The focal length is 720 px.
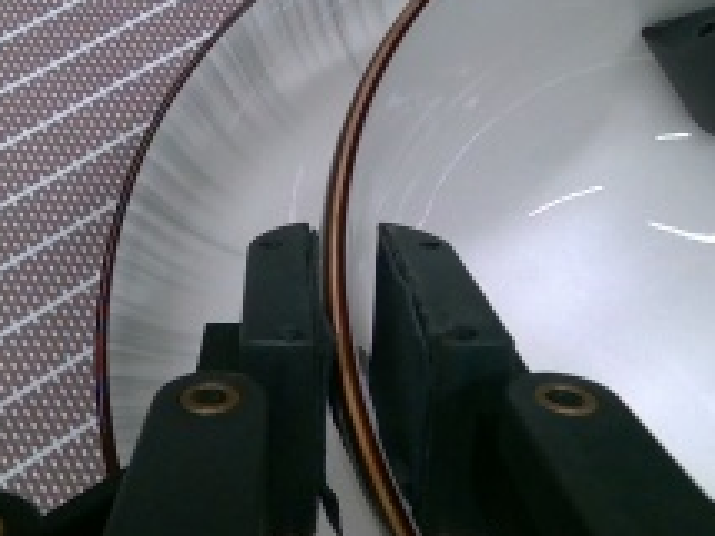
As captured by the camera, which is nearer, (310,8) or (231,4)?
(310,8)

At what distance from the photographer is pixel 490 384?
0.237 feet

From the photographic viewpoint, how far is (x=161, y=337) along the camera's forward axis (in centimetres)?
12.4

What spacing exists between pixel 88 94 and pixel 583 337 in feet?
0.391

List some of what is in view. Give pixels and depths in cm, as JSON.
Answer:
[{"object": "plate", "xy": [227, 184], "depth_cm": 13.9}]

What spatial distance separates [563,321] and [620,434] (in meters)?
0.082

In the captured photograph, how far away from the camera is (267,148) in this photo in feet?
0.476

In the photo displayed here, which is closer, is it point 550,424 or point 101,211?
point 550,424

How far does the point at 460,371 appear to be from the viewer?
0.235 feet

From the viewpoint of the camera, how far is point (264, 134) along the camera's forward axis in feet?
0.473

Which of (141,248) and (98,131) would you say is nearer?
(141,248)

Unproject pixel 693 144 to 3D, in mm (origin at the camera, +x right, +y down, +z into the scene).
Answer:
(59, -22, 134)

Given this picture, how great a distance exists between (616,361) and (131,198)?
96 millimetres

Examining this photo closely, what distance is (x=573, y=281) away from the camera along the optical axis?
0.476 ft

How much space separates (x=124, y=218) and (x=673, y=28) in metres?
0.089

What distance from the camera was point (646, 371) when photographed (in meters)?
0.144

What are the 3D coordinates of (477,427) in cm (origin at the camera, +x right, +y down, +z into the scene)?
(1.2, 1.6, 7.3)

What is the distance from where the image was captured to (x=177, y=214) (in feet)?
0.425
